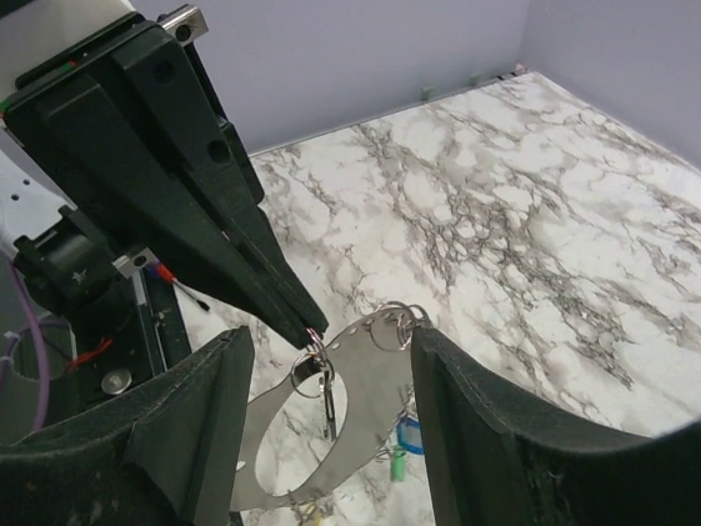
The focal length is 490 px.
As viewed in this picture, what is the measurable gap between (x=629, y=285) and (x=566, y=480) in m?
0.586

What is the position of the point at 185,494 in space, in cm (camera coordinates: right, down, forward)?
(-3.1, 4.3, 9.0)

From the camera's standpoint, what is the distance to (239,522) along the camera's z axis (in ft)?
1.331

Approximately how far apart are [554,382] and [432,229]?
24.1cm

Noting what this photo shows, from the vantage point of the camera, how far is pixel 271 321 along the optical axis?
0.193 m

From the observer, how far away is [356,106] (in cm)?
85.8

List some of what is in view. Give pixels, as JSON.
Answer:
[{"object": "keyring", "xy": [330, 397]}]

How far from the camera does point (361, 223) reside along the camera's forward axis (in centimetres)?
64.6

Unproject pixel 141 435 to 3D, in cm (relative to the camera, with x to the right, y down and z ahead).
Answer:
(-3.2, 2.6, 7.3)

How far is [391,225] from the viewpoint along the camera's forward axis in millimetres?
639

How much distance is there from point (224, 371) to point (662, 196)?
0.702m

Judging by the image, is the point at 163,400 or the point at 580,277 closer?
the point at 163,400

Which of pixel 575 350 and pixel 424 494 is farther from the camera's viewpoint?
pixel 575 350

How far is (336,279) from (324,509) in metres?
0.257

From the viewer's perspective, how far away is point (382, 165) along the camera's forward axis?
0.726m

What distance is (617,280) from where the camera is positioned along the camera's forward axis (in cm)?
55.6

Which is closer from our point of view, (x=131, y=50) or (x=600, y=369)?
(x=131, y=50)

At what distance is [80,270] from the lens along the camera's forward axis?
0.446 m
